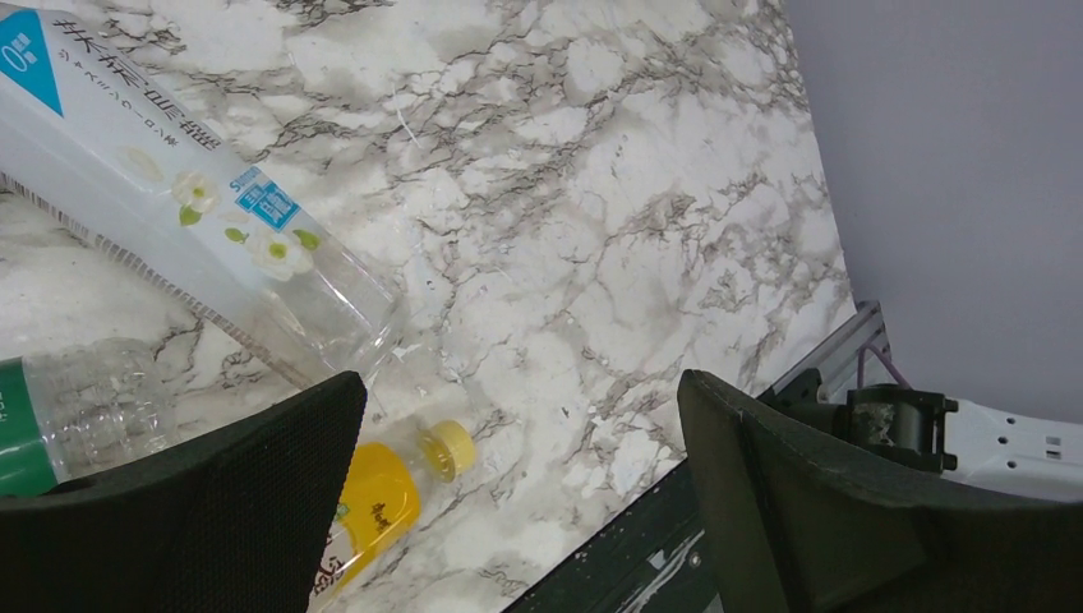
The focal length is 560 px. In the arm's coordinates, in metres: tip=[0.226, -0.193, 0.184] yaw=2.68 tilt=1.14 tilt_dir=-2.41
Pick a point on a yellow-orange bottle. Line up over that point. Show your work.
Yellow-orange bottle: at (400, 469)
Spot straight below the gripper: (314, 385)
Error right in the picture ~ 0.028 m
Error up in the picture ~ -0.040 m
Picture right, in the arm's axes = (cos(yaw), sin(yaw)) = (cos(2.68), sin(2.68)) = (-0.895, 0.445)
Picture up, in the arm's axes = (-sin(yaw), cos(yaw)) = (-0.445, -0.895)
Move = error right * picture right + error up * picture up = 0.028 * (-0.895, 0.445) + (-0.040) * (-0.445, -0.895) = (-0.007, 0.048) m
Goal = tip + move = (0.226, -0.193) + (-0.007, 0.048) = (0.219, -0.145) m
Distance to move = sqrt((-0.007)**2 + 0.048**2) = 0.049 m
Lined up before moving (within 0.02 m)? 0.049 >= 0.02, so no
